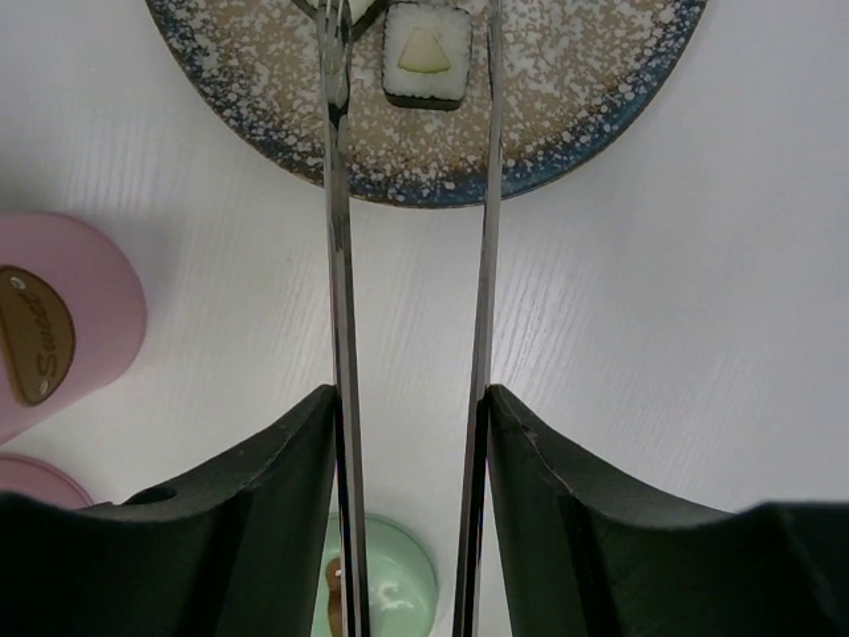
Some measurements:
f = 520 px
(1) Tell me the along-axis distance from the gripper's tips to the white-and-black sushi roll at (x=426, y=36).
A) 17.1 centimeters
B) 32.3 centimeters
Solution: A
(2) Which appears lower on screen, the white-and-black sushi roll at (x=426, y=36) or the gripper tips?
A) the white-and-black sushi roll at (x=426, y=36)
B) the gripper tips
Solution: B
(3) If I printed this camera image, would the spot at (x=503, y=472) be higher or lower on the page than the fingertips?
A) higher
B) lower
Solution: B
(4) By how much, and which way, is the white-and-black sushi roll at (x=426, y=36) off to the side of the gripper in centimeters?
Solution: 0.5 centimeters right
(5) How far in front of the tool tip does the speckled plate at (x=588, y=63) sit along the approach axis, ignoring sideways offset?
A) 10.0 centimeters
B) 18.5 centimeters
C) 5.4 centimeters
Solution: B
